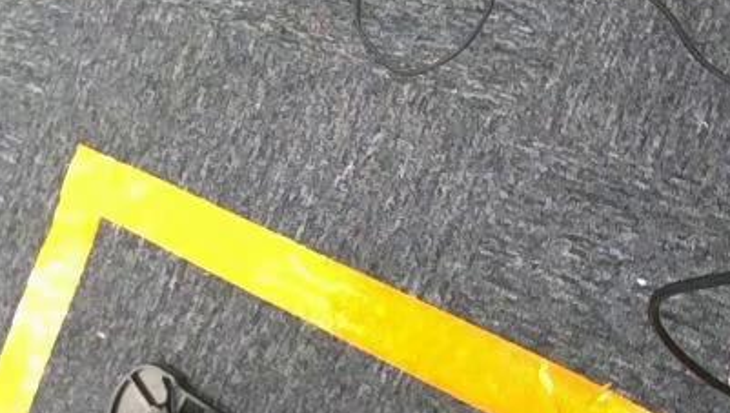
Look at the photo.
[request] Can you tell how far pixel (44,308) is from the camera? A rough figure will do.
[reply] Roughly 75 centimeters.
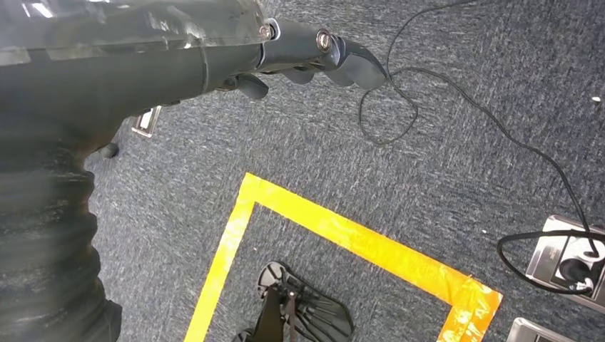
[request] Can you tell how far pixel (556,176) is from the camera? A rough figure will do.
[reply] Roughly 48 centimeters.
